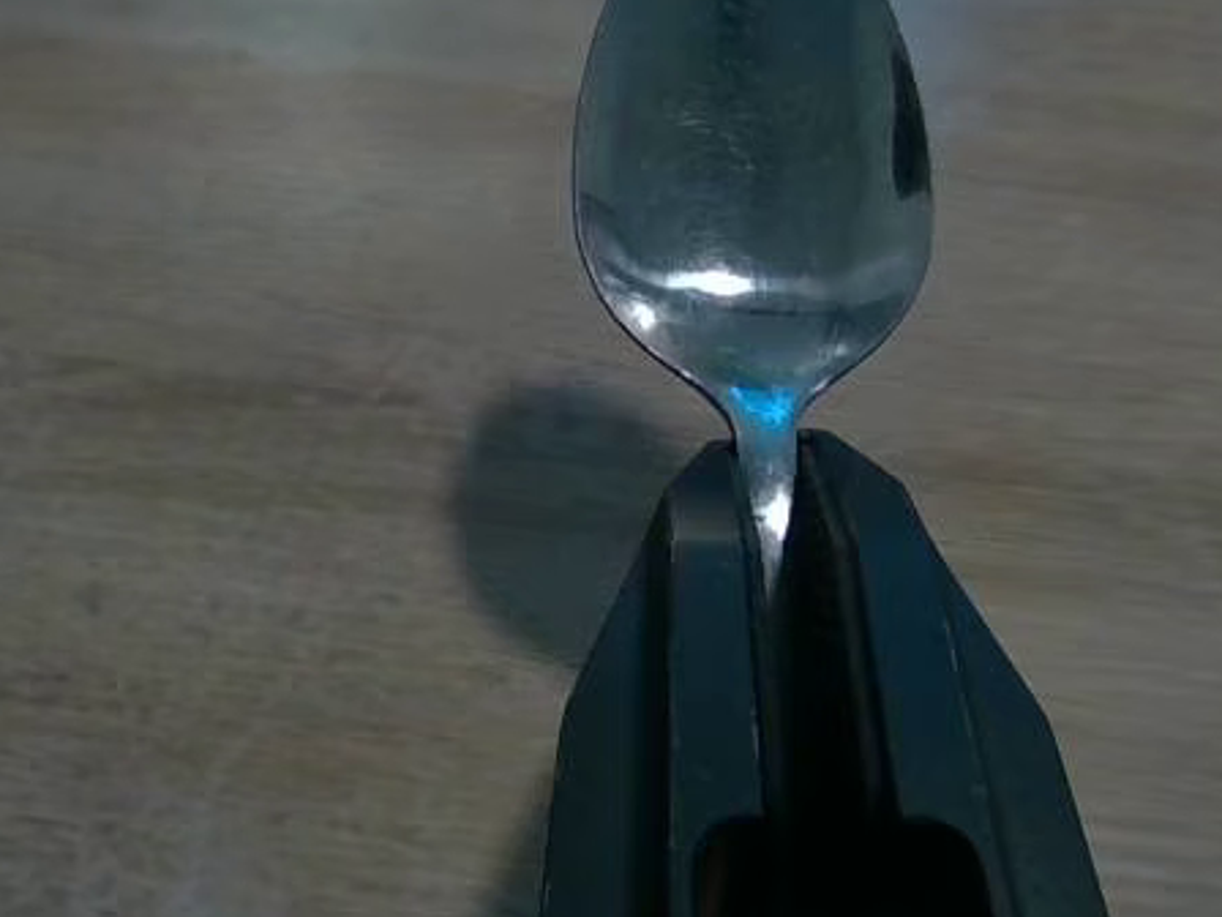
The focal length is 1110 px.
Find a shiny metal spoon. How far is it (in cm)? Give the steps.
Pixel: (754, 178)
Opposite edges: (576, 226), (928, 226)
Size in the image = 928 - 576 = 352 px
Real size ≈ 3.7 cm
Depth = focal length · real size / size in the image = 1110 · 3.7 / 352 = 11.7 cm
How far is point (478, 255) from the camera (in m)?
0.18
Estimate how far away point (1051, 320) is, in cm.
18.8
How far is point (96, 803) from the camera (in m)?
0.12
